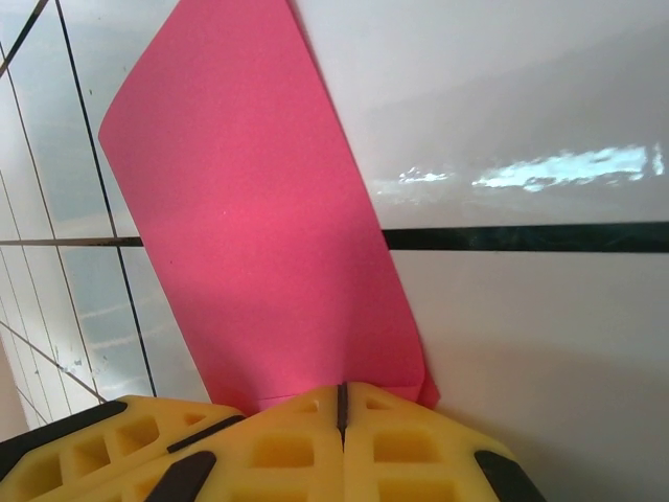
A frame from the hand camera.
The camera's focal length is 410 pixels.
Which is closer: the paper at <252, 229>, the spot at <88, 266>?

paper at <252, 229>

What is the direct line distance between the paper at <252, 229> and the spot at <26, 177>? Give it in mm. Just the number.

228

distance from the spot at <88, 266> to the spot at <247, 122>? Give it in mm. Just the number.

159

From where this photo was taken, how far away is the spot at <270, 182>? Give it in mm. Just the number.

96

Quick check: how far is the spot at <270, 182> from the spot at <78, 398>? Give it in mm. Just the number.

297

